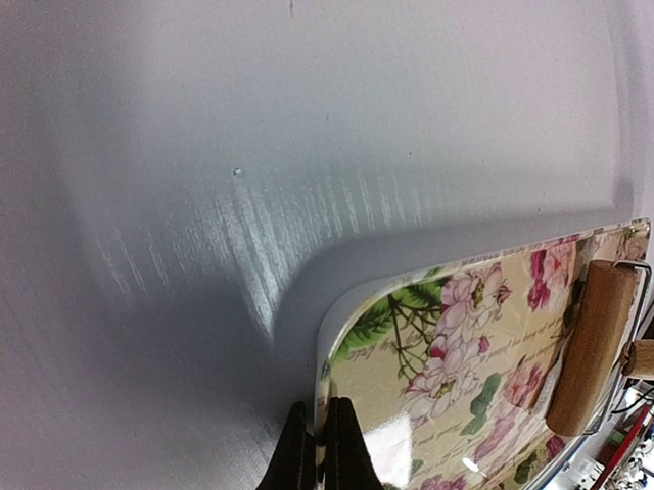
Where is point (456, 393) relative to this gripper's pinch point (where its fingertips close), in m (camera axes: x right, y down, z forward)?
(0.054, 0.010, 0.028)

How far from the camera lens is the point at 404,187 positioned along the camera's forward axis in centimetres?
9.1

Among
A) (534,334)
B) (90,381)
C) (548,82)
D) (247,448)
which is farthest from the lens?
(534,334)

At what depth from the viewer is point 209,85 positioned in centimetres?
6.5

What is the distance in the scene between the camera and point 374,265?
0.09m

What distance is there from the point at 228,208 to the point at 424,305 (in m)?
0.06

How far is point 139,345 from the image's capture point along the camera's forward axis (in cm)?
7.1

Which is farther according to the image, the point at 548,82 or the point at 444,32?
the point at 548,82

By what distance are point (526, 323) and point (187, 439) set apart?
14.0 centimetres

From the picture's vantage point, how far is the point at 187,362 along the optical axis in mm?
77

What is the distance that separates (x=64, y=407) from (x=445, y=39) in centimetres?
14.6

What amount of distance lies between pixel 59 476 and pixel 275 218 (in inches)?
3.96

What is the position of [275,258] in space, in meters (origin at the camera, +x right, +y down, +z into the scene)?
(-0.010, 0.005, 0.080)

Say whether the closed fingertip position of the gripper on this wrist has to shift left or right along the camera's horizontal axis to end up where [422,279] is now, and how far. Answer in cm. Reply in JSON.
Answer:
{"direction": "right", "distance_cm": 2.9}

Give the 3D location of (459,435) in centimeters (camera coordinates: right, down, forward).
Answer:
(6.4, 9.0, 13.3)

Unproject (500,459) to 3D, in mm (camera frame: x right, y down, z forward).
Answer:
(114, 139, 167)

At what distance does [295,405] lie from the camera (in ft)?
0.28

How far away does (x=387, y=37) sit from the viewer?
0.08 meters

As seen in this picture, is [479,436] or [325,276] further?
[479,436]

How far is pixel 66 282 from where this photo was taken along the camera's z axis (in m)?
0.06

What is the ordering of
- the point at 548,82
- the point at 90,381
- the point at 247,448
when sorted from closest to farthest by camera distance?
the point at 90,381, the point at 247,448, the point at 548,82

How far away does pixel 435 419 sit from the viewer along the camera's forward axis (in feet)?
0.40

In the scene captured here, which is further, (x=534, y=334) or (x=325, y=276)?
(x=534, y=334)

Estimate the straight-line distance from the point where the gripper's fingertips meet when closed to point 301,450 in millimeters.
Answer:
26

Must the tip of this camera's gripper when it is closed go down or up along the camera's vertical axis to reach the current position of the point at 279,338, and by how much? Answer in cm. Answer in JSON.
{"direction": "up", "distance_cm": 2.7}

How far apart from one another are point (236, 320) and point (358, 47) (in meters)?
0.07

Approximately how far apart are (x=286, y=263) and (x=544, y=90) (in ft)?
0.40
